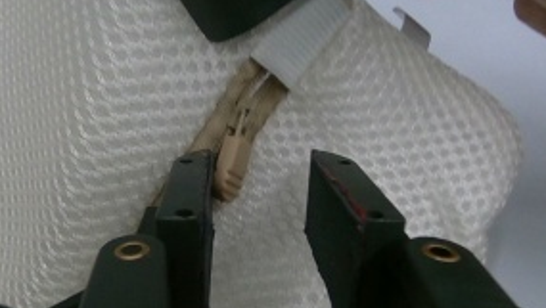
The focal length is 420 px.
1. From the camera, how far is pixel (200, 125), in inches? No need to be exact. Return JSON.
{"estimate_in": 5}
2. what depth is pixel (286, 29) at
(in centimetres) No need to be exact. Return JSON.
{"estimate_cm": 13}
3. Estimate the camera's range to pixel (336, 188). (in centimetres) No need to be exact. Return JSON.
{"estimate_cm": 9}
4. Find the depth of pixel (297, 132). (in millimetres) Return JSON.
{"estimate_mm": 134}
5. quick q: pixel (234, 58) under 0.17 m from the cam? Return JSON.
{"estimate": true}
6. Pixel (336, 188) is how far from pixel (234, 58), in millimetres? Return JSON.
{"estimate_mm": 59}
